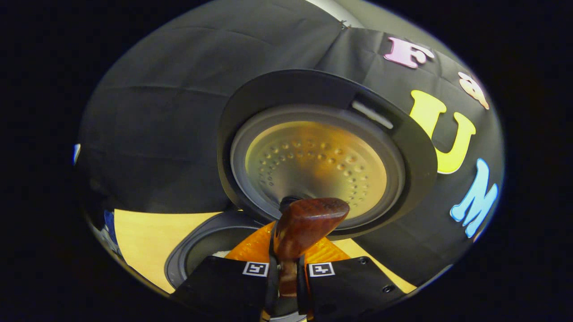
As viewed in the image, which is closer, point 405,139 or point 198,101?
point 405,139

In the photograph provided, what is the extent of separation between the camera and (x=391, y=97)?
18.04 inches

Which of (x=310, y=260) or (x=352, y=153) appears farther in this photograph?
(x=352, y=153)

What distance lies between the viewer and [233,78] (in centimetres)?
56.6

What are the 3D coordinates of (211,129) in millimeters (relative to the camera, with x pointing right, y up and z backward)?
(-408, 214, -672)

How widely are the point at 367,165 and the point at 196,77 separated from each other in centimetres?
73.7

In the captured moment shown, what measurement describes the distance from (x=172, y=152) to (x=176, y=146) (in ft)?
0.17

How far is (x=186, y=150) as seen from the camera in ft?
2.07

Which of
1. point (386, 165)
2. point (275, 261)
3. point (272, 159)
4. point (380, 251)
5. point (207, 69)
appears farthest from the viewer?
point (380, 251)

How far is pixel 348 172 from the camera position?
0.396 feet

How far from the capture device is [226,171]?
0.18m

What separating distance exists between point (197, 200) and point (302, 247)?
1045 mm

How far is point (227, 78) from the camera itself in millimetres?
547

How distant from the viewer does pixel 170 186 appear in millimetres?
662

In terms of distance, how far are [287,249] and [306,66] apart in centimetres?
88.1

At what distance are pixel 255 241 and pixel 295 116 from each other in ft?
0.37

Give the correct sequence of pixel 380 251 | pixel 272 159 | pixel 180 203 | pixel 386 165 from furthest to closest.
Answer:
pixel 180 203
pixel 380 251
pixel 272 159
pixel 386 165

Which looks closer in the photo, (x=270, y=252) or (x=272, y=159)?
(x=270, y=252)

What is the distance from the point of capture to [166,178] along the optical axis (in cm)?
62.4

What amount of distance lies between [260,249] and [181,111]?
0.73 m

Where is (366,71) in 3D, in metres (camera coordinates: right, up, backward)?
(0.395, 0.523, -0.484)

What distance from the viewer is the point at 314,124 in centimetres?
10.2

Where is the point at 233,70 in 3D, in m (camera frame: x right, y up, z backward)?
(-0.273, 0.531, -0.534)
